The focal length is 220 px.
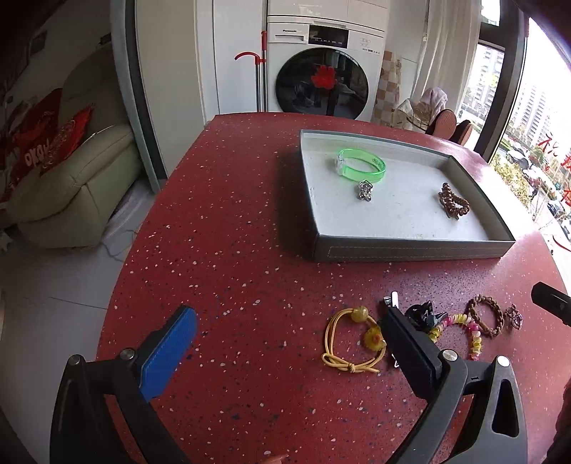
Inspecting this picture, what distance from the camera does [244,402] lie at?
0.122 metres

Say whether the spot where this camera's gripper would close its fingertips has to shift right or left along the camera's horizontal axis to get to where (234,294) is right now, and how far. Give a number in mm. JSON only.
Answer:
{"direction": "left", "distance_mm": 44}

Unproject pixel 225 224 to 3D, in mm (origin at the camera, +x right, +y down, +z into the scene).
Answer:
(-66, -20, 224)

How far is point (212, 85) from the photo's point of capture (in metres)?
0.834

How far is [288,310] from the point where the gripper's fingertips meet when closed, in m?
0.041

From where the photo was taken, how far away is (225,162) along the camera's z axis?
30.3cm

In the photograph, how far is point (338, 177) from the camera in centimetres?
27.5

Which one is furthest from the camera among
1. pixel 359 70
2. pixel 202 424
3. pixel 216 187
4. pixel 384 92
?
pixel 384 92

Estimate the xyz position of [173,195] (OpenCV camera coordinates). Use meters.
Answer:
(-0.149, -0.063, 0.255)

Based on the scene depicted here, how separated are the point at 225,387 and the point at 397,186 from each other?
11.97 inches

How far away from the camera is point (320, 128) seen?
1.287 feet

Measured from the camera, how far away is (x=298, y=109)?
40.84 inches

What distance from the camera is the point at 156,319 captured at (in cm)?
15.7

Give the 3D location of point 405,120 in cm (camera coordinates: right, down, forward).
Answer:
(57.6, -60.4, 83.7)

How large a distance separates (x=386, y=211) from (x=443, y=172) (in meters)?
0.218

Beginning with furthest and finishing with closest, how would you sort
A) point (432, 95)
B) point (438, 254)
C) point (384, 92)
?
point (384, 92)
point (432, 95)
point (438, 254)

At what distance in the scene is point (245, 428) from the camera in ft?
0.360

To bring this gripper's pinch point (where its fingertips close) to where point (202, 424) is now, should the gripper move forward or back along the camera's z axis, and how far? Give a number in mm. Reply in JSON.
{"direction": "back", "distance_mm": 23}

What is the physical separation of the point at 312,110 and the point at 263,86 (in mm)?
365

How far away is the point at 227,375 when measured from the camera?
0.134m

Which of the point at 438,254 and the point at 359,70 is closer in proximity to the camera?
the point at 438,254

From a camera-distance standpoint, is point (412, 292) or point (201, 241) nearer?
point (412, 292)

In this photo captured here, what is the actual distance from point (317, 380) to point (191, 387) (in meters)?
0.092

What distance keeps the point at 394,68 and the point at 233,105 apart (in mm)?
963

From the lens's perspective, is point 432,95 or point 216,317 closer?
point 216,317

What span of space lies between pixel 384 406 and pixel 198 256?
8.11 inches

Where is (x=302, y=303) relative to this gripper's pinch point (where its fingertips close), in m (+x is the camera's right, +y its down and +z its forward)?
(0.012, 0.013, 0.041)
